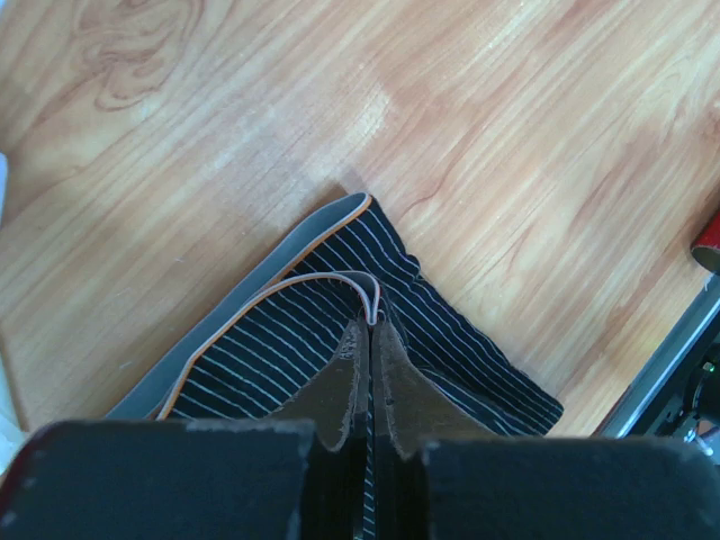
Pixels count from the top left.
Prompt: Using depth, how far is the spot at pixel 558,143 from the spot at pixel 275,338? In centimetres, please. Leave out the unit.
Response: 17.1

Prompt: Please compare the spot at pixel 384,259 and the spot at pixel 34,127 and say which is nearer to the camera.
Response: spot at pixel 34,127

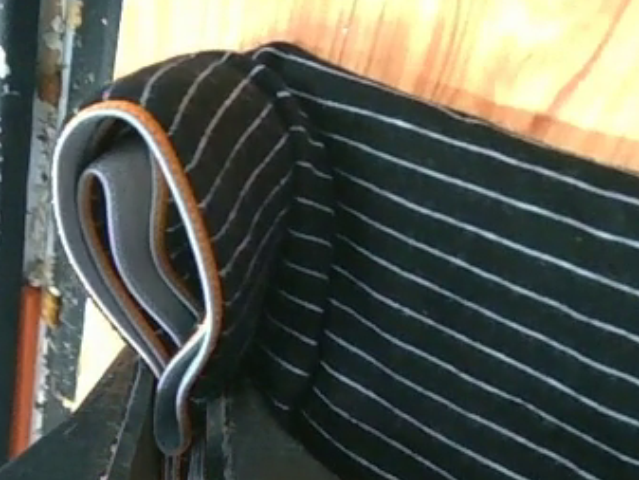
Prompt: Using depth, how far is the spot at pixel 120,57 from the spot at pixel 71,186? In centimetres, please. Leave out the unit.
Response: 5.8

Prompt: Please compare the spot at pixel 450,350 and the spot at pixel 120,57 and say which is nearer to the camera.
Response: spot at pixel 450,350

